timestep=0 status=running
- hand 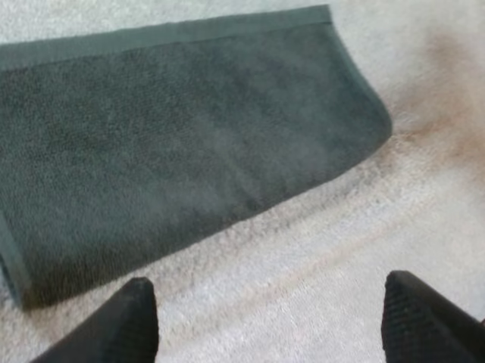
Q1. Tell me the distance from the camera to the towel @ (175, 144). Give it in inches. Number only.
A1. 11.8

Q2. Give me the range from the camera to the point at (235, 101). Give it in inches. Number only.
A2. 13.0

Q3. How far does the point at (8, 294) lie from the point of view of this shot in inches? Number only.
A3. 9.3

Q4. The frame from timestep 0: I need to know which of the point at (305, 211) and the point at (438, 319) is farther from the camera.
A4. point at (305, 211)

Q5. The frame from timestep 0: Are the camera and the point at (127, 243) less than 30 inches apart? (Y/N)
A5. Y

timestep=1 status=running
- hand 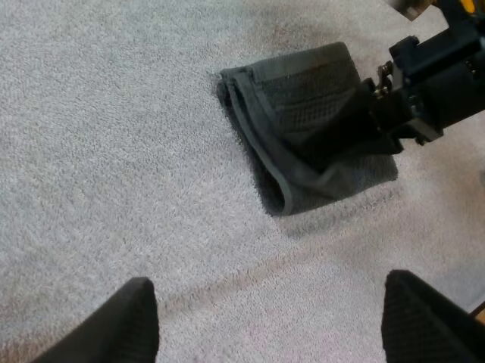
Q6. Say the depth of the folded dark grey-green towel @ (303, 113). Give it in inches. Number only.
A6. 15.7

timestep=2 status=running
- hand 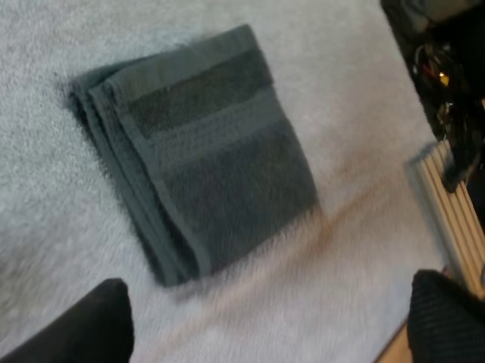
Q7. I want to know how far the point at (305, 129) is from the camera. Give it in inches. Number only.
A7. 16.1

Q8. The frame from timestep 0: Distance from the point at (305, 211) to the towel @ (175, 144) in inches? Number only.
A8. 4.4

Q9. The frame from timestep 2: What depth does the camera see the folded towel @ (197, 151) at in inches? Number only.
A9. 12.8

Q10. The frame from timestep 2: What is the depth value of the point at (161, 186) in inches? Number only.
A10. 11.8

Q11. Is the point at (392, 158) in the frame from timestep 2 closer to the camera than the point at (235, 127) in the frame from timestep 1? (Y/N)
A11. N

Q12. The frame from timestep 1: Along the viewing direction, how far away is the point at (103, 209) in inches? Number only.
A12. 12.3

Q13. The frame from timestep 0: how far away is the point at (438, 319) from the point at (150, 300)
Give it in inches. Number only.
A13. 2.3

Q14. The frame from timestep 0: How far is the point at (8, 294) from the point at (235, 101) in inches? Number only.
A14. 7.3

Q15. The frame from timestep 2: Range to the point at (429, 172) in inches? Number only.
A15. 19.9

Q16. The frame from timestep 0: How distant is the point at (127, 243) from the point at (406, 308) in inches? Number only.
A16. 8.2

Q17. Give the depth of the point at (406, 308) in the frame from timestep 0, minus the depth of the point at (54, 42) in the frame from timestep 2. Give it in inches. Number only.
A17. -7.4

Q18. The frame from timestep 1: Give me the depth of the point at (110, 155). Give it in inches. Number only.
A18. 12.9

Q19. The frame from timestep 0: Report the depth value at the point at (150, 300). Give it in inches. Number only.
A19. 3.9

